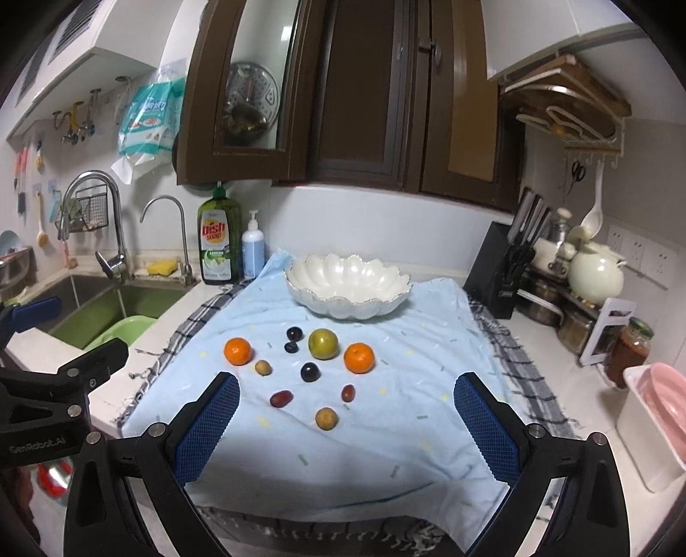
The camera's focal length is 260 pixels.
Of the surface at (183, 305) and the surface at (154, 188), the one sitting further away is the surface at (154, 188).
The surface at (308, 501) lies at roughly 0.196 m from the camera.
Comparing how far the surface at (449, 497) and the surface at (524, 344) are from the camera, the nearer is the surface at (449, 497).
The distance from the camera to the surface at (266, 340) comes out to 0.438 m.
